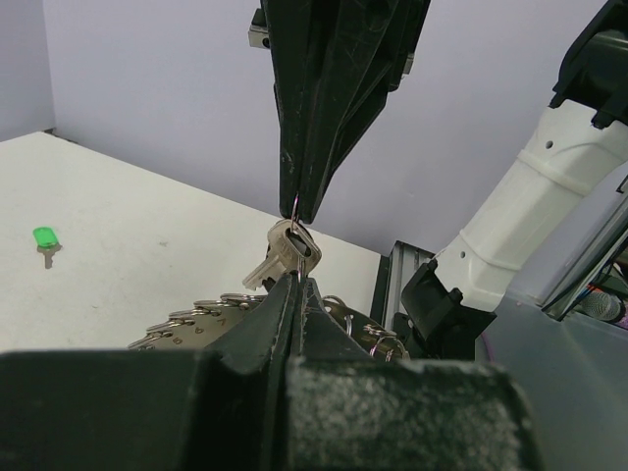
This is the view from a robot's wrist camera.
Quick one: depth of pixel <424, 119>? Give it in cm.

about 61.3 centimeters

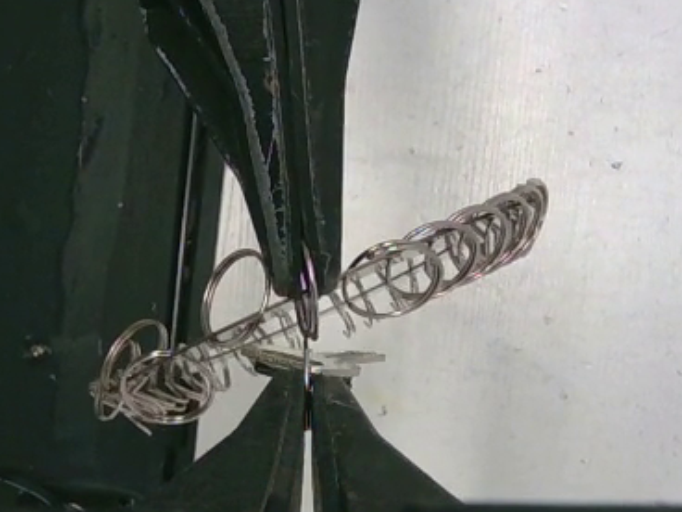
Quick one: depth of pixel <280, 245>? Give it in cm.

about 14.2 centimeters

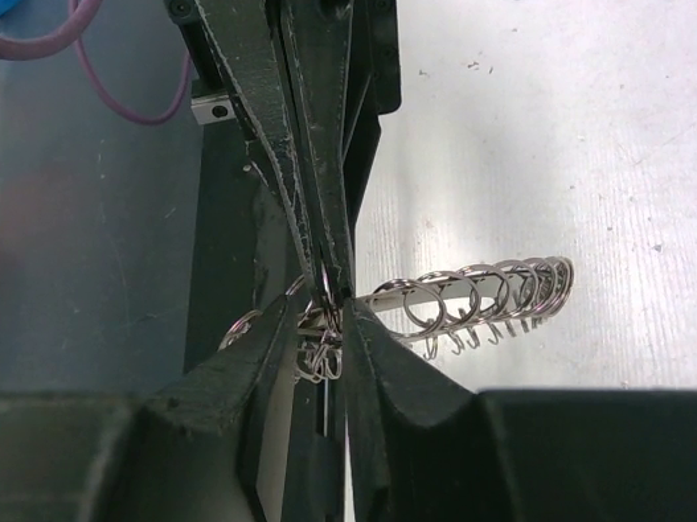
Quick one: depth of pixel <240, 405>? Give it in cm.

about 7.2 centimeters

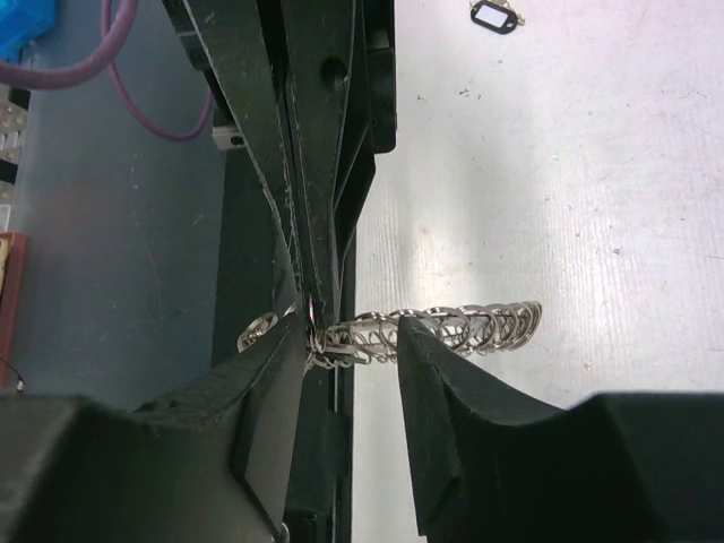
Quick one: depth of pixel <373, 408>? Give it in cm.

about 39.4 centimeters

